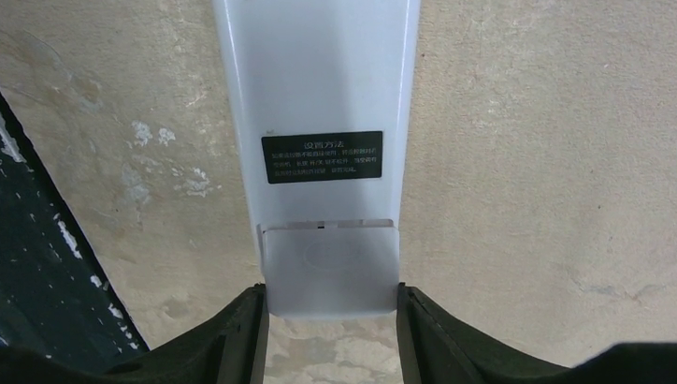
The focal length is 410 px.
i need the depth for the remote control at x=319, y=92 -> about 11.1 cm
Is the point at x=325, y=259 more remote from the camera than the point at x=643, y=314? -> no
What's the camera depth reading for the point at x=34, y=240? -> about 16.0 cm
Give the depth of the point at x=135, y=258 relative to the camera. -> about 17.1 cm
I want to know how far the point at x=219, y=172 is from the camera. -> about 15.0 cm
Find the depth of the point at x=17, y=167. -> about 14.2 cm
